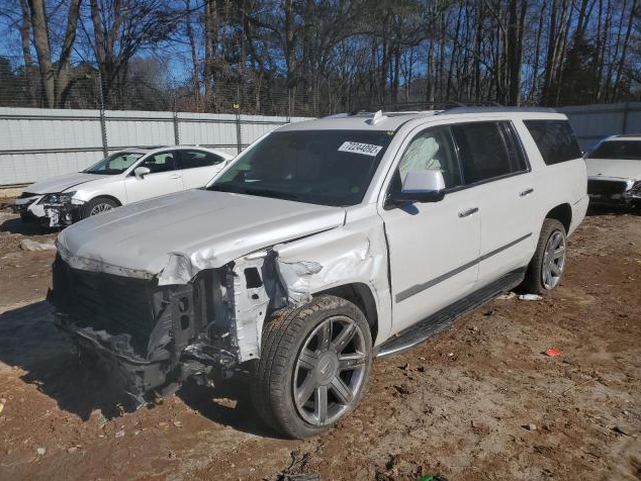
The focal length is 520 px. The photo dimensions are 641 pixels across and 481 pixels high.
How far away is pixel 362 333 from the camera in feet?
10.6

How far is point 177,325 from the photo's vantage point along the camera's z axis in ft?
8.82

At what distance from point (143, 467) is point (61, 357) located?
1.80 m

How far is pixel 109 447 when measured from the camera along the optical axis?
3.04m

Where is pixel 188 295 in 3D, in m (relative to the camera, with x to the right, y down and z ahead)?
(-0.68, 0.28, 2.71)

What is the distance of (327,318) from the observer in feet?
9.80

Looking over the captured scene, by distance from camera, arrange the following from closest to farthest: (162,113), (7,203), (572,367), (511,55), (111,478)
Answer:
(111,478) < (572,367) < (7,203) < (162,113) < (511,55)

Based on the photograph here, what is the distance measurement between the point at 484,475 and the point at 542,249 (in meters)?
2.98

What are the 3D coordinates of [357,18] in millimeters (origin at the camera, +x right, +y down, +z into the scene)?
(2080, -12517, 29578)

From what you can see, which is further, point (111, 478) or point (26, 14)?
point (26, 14)

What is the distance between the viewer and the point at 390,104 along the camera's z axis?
509cm

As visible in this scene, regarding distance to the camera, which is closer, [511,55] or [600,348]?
[600,348]

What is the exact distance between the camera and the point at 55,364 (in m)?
4.10

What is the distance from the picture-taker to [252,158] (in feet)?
14.5

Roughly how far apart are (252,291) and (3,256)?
706 centimetres

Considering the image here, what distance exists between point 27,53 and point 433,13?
2188cm

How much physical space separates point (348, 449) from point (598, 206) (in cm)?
1001

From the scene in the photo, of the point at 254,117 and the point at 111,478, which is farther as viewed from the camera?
the point at 254,117

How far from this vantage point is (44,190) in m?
9.52

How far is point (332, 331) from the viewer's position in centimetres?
312

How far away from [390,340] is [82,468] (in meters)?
2.07

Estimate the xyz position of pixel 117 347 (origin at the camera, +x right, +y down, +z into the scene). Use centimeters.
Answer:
(-105, 55, 272)

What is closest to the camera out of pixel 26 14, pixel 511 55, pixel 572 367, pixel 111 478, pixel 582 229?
pixel 111 478
